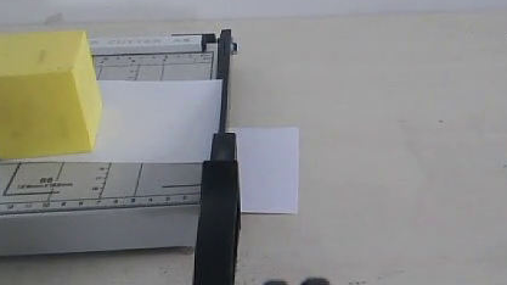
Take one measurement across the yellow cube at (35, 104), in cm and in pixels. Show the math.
Actual size ≈ 8.2 cm
Opposite edges: (30, 33), (40, 156)
Apparent size = √((40 − 30)² + (156 − 33)²) = 123 px
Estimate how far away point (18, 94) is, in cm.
36.5
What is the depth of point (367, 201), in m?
0.41
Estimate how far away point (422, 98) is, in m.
0.52
